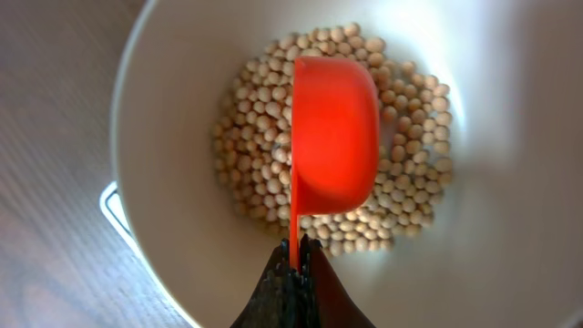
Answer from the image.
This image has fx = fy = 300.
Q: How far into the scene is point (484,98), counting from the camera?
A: 0.129 m
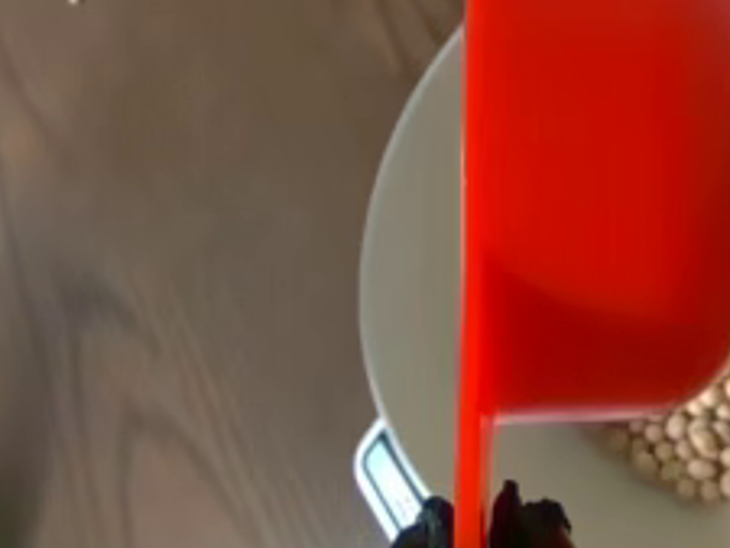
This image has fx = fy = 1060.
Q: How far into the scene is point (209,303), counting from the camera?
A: 0.499 m
